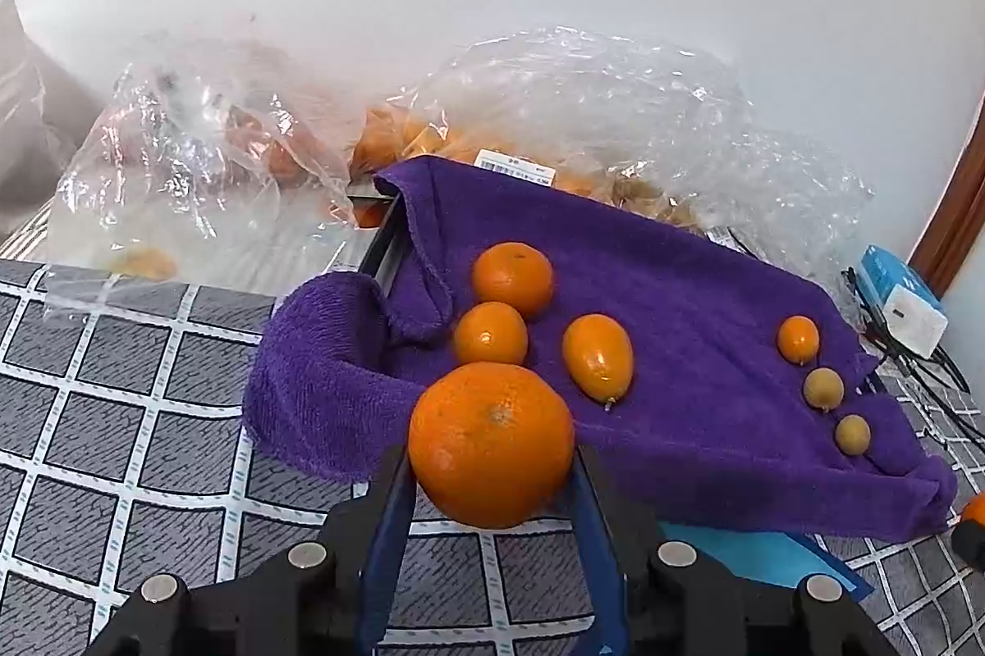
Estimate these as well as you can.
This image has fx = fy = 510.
**If you ran np.flipud on the photo, which side would the purple towel at <692, 403> appear on, right or left?**
right

**Which side of the image is free of the purple towel at <692, 403>, right or left?**
left

